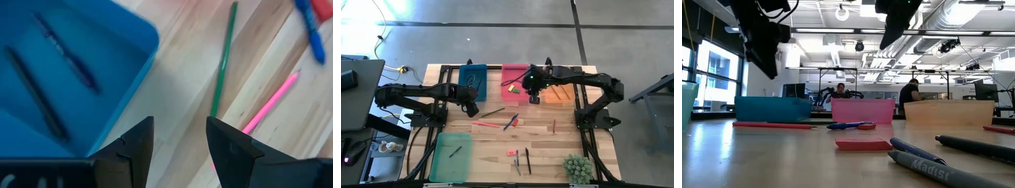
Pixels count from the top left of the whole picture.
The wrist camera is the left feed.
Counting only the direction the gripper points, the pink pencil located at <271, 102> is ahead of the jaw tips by 4.4 inches.
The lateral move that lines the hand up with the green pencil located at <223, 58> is 2.6 inches right.
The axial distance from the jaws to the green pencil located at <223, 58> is 5.3 inches.
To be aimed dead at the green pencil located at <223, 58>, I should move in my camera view up.
